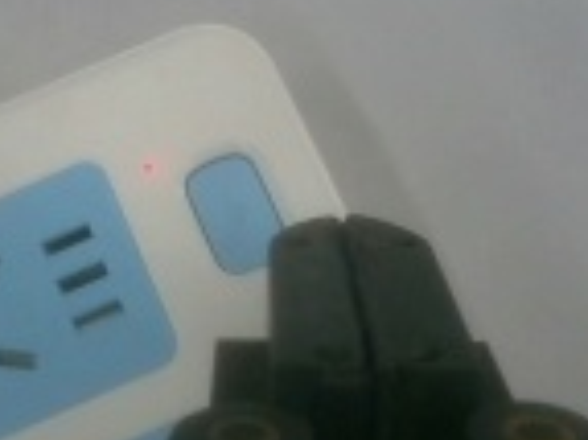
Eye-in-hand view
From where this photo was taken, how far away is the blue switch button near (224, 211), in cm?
About 13.6 centimetres
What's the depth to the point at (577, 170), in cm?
About 17.0 centimetres
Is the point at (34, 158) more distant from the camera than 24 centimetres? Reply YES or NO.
NO
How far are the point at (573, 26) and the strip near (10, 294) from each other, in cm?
About 11.7 centimetres
